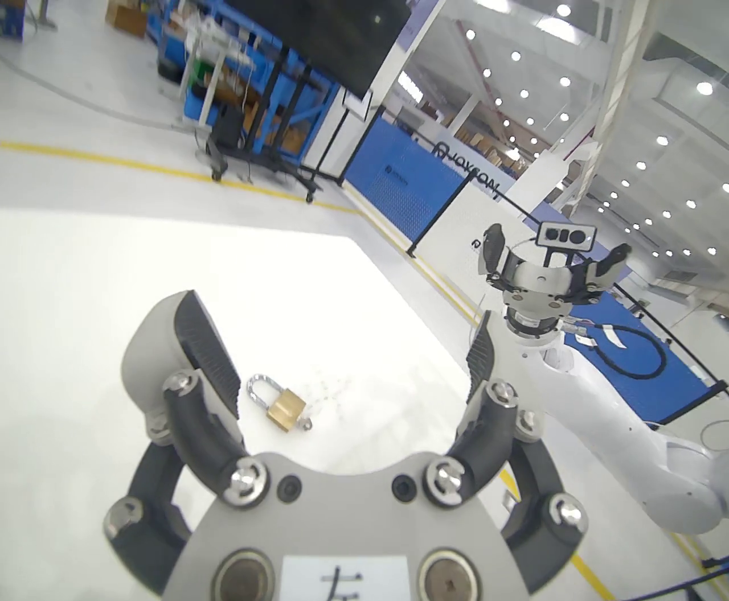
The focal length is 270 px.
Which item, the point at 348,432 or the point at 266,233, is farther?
the point at 266,233

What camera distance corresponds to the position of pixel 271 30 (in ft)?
5.623

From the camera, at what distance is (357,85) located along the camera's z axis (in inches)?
94.29

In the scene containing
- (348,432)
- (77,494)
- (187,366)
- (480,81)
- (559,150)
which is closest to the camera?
(187,366)

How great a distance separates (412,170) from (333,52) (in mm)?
1461

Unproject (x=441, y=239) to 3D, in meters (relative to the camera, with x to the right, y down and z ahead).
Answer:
(0.995, -0.691, 3.093)

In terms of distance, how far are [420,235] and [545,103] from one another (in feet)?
14.867

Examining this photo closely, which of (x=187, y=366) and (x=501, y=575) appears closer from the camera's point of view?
(x=501, y=575)

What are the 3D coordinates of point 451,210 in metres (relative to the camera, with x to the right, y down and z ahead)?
(1.080, -0.987, 2.974)

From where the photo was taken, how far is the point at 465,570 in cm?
4.8

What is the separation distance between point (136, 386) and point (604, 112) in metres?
6.392

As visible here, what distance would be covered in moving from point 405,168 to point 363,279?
9.770ft

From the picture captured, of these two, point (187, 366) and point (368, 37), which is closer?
point (187, 366)

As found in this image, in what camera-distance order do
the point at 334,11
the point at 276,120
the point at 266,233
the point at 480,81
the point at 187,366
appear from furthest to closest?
the point at 480,81
the point at 276,120
the point at 334,11
the point at 266,233
the point at 187,366

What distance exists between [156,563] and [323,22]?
273.8 centimetres

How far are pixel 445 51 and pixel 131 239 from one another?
6.860 meters

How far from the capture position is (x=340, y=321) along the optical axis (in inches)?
20.78

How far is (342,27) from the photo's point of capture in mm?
1936

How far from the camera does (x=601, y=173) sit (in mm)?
5129

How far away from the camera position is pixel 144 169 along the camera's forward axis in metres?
1.623

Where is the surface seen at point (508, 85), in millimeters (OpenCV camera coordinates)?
(3031, -4221, 5049)

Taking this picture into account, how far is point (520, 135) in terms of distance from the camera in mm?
5532

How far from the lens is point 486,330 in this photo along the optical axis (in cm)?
10.7
